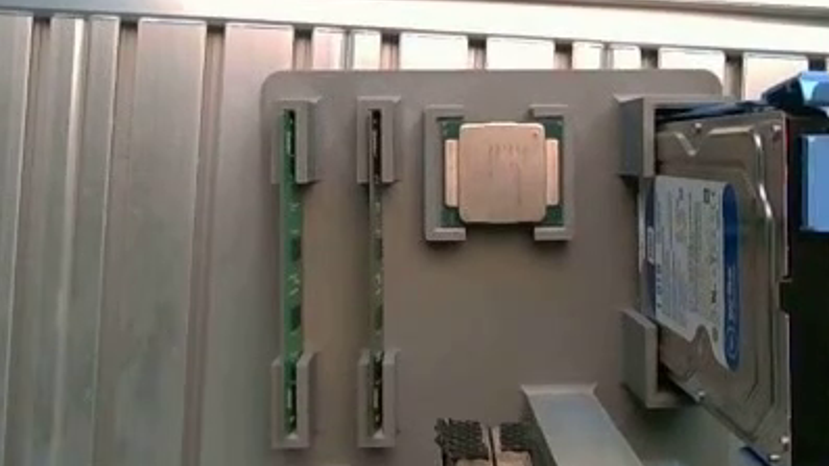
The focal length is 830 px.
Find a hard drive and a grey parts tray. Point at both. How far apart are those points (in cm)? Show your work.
Hard drive: at (750, 278), depth ≈ 24.4 cm
Grey parts tray: at (495, 310), depth ≈ 36.7 cm
Gap across the image ≈ 7.8 cm
Depth gap = 36.7 - 24.4 = 12.3 cm
Distance = sqrt(gap across the image^2 + depth gap^2) = sqrt(7.8^2 + 12.3^2) = 14.6 cm
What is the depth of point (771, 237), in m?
0.231
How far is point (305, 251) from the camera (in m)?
0.366
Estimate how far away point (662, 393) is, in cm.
33.1
